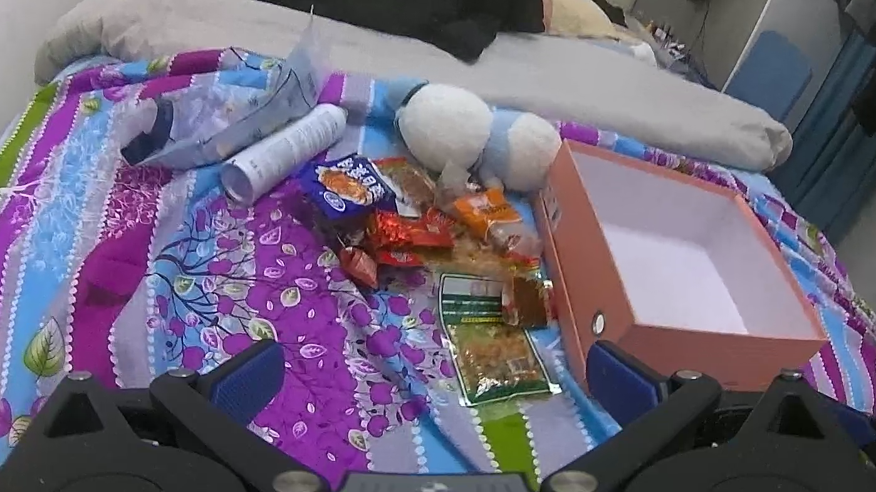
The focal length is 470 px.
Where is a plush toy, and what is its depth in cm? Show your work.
Position in the image: (445, 123)
Endpoints: (397, 111), (548, 166)
Size in the image = sqrt((548 - 397)^2 + (166 - 111)^2) = 161 px
True size: about 22.4 cm
Depth = focal length * true size / size in the image = 470 * 22.4 / 161 = 65.4 cm
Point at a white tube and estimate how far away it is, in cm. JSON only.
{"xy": [254, 171], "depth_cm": 50.3}
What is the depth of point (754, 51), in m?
1.67
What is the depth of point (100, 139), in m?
0.50
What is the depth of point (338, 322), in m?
0.43
